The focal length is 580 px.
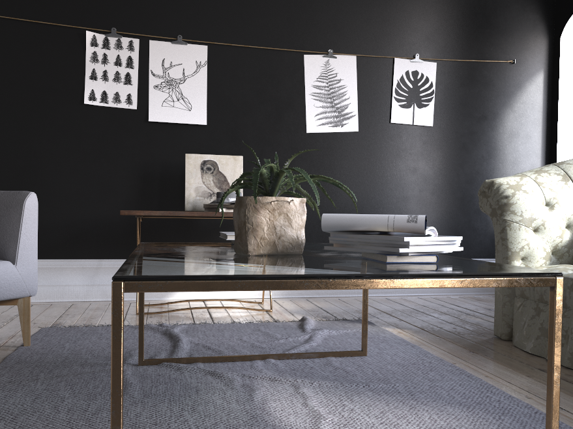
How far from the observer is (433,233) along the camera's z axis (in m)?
1.81

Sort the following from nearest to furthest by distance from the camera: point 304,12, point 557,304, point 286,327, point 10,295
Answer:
point 557,304 → point 10,295 → point 286,327 → point 304,12

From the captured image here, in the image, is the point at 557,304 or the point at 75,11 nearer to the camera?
the point at 557,304

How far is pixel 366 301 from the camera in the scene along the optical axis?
2833 millimetres

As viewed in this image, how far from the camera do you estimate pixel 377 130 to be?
5.06 metres

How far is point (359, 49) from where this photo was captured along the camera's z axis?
5.03 metres

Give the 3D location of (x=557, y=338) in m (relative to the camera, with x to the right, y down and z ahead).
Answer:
(0.69, 0.32, 1.44)

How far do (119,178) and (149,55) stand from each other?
1002mm

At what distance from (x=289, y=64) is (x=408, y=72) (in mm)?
1072

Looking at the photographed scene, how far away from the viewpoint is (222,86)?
4.79 metres

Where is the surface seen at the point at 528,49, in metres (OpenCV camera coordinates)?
(2.25, -1.54, 5.37)

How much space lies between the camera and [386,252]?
5.53 feet

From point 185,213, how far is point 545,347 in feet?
7.74

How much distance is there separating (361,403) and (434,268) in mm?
834

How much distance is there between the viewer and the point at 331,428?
185 centimetres

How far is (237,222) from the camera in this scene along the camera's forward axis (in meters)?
1.92

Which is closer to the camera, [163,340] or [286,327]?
[163,340]

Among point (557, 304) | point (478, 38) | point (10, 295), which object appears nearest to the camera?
point (557, 304)

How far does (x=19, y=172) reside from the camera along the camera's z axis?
447cm

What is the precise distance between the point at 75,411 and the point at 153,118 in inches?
119

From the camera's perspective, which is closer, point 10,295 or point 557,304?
point 557,304

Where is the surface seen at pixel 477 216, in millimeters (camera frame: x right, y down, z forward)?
(1758, 18, 5269)

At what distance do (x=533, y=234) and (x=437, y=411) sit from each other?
5.38 feet
